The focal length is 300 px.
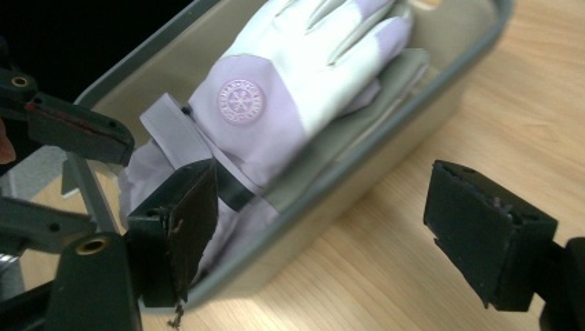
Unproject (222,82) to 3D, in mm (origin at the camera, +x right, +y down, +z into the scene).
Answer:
(-45, -55, 195)

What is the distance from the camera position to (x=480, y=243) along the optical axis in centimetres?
7.5

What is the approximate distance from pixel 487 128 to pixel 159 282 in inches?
9.32

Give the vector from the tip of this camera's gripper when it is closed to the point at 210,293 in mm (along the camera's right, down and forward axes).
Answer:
(-47, 51, 27)

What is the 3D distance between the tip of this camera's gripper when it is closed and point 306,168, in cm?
9.2

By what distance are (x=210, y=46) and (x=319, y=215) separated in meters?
0.176

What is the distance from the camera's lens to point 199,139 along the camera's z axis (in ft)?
0.626

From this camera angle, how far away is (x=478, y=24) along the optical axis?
184 millimetres

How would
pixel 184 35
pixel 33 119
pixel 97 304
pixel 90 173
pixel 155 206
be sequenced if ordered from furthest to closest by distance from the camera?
pixel 184 35 > pixel 90 173 > pixel 33 119 > pixel 155 206 > pixel 97 304

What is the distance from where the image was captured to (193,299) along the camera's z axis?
137 mm

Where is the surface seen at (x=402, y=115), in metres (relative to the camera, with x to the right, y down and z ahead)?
(0.054, -0.025, 0.146)

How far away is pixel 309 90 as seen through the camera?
0.611 ft

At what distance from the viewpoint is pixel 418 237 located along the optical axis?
0.202 metres

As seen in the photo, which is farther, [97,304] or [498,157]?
[498,157]

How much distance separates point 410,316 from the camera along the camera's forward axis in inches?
7.31

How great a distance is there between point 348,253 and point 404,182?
6.6 cm

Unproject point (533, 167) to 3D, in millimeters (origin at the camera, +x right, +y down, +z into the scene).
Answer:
(163, 1, 200)

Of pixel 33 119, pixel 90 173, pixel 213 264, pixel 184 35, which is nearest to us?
pixel 33 119

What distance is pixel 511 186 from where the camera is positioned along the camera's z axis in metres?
0.199

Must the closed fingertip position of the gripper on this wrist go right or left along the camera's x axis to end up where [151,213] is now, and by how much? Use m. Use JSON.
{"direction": "left", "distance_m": 0.041}

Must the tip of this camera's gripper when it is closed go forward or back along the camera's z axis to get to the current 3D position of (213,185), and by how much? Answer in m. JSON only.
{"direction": "back", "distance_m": 0.018}

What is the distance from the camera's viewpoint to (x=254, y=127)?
192 millimetres

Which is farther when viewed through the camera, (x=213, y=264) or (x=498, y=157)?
(x=498, y=157)

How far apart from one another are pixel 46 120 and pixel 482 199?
158mm

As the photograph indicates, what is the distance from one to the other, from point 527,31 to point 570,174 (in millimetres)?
125

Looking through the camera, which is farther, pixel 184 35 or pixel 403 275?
pixel 184 35

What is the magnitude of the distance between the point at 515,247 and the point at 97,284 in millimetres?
86
